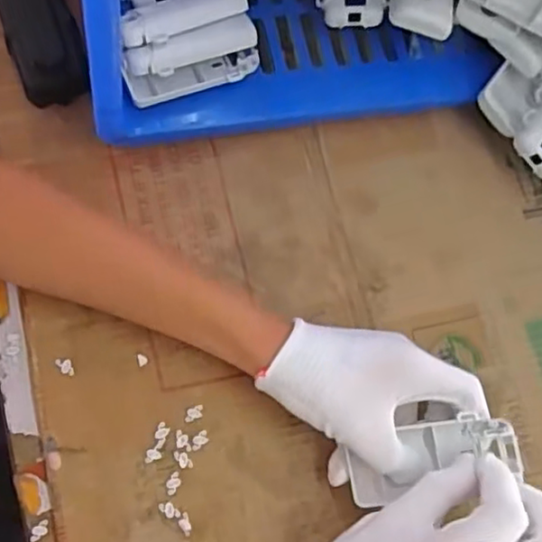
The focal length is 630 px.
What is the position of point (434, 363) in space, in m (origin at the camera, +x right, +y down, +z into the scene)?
(0.094, 0.056, 0.389)

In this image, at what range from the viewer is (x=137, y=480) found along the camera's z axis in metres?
0.39

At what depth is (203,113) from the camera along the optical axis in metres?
0.45

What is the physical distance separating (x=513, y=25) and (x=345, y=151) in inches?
5.37

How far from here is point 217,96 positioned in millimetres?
448

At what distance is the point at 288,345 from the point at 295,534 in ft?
0.41

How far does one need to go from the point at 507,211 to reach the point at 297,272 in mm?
168

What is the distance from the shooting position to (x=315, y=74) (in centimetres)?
47.4

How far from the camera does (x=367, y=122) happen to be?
1.618 feet

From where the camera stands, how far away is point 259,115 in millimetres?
458

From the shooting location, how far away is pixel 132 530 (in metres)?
0.38

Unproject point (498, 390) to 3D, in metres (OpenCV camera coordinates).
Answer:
(0.152, 0.083, 0.455)

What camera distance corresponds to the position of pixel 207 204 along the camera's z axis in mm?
456

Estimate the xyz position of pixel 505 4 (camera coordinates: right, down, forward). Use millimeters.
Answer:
(154, -181, 458)

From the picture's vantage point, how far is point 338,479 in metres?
0.39

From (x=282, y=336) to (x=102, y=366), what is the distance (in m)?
0.13
